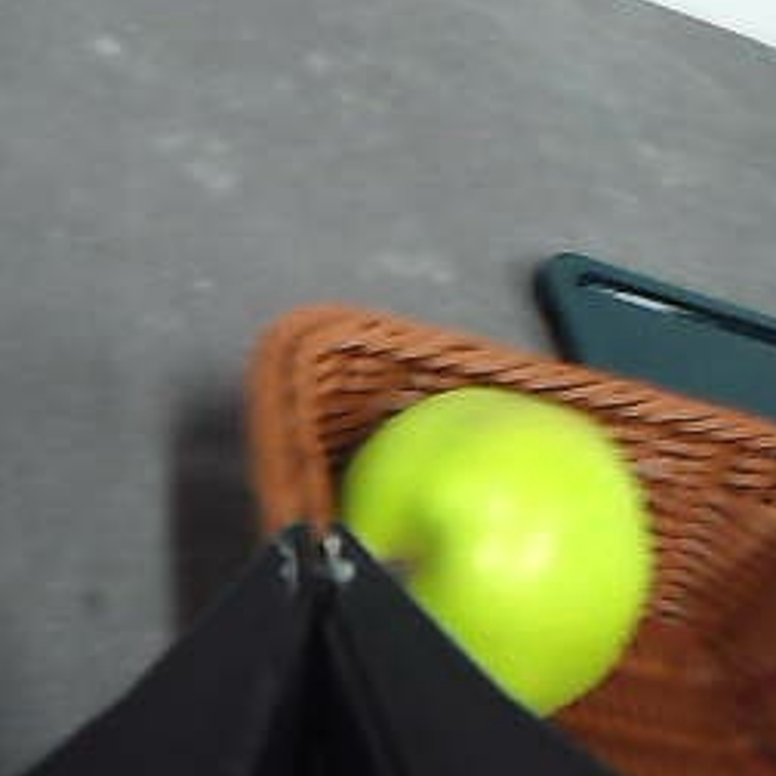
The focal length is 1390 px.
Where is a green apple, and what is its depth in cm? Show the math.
Position in the image: (506, 540)
Endpoints: (403, 411), (632, 640)
Size in the image = sqrt((632 - 403)^2 + (640 - 411)^2) = 324 px
Actual size ≈ 6.8 cm
Depth = focal length * actual size / size in the image = 1390 * 6.8 / 324 = 29.2 cm
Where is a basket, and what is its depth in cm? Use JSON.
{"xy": [755, 598], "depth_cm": 39.0}
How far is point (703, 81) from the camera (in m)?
0.79
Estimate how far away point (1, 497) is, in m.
0.34
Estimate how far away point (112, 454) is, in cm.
36.4
